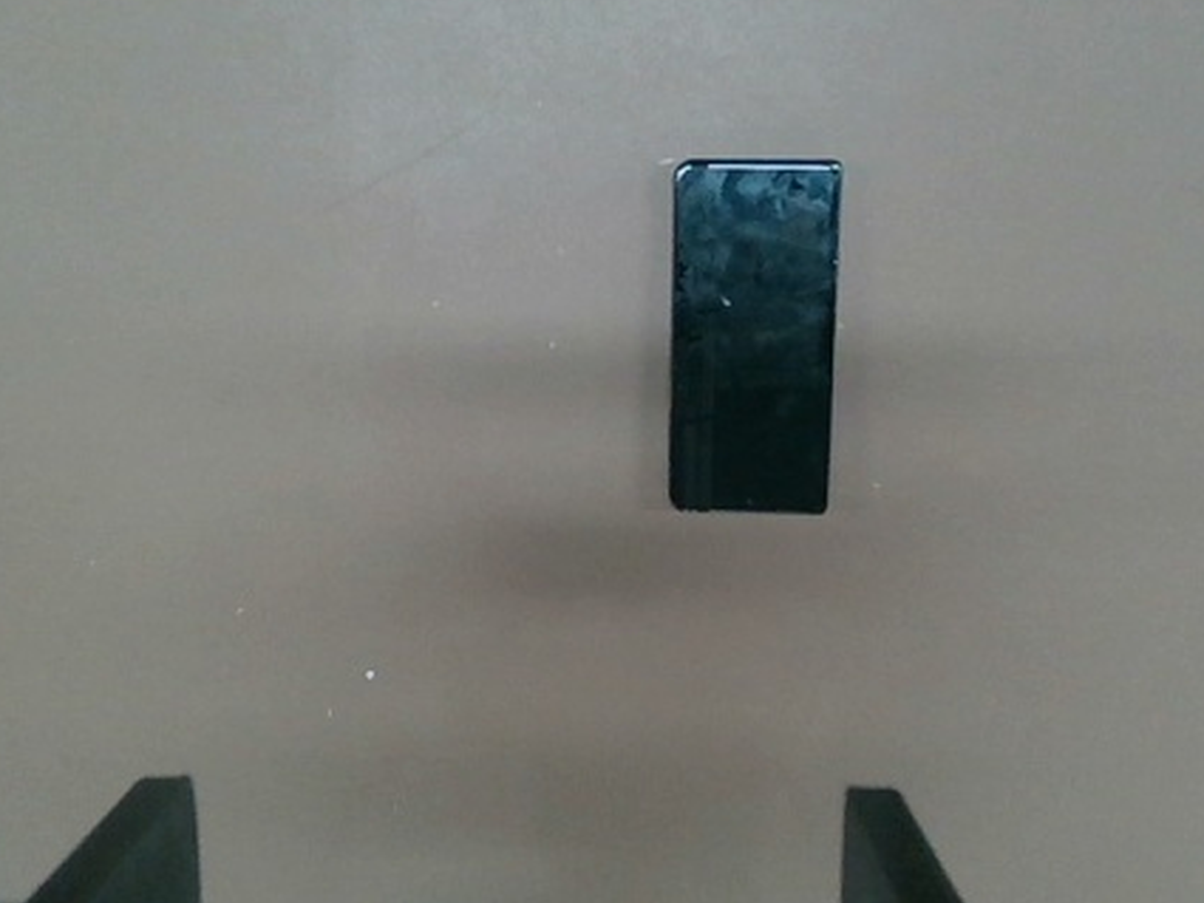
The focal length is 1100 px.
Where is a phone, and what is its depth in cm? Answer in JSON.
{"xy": [754, 222], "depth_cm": 47.5}
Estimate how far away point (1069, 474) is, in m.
0.503
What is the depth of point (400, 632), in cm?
52.5
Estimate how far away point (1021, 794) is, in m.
0.536
